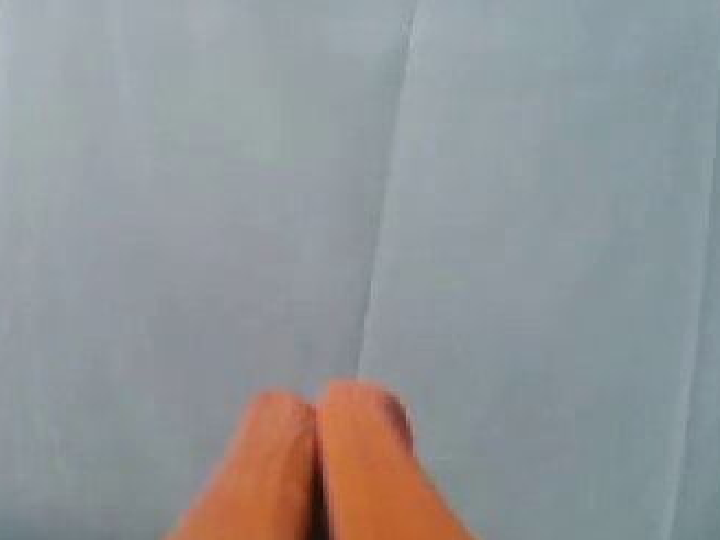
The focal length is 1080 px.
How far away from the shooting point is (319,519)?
98 millimetres

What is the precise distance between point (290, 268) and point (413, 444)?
0.143 metres

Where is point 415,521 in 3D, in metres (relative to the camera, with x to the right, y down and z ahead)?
(0.004, 0.020, 0.090)

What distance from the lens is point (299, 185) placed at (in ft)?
2.156

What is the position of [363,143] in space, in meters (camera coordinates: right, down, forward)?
(0.002, -0.076, 0.648)

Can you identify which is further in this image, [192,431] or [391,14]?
[192,431]

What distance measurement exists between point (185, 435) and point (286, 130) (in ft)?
0.704

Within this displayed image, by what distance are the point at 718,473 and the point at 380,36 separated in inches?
13.98

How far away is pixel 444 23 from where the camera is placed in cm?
62.2

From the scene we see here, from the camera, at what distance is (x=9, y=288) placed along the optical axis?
0.682m

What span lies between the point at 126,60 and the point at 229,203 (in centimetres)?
10.6

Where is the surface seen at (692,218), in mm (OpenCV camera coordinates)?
(200, -32, 659)

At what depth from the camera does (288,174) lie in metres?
0.655

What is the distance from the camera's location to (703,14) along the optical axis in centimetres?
61.7

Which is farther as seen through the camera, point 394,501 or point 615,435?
point 615,435

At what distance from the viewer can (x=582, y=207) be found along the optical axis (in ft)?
2.159

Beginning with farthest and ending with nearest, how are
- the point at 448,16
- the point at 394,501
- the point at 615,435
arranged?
1. the point at 615,435
2. the point at 448,16
3. the point at 394,501

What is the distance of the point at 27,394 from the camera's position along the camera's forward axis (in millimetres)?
705

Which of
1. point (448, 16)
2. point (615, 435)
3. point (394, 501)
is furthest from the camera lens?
point (615, 435)

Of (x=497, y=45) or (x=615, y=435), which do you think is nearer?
(x=497, y=45)

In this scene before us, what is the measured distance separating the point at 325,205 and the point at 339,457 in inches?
22.25

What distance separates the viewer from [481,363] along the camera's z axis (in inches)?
27.28

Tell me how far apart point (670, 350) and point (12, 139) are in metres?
0.427
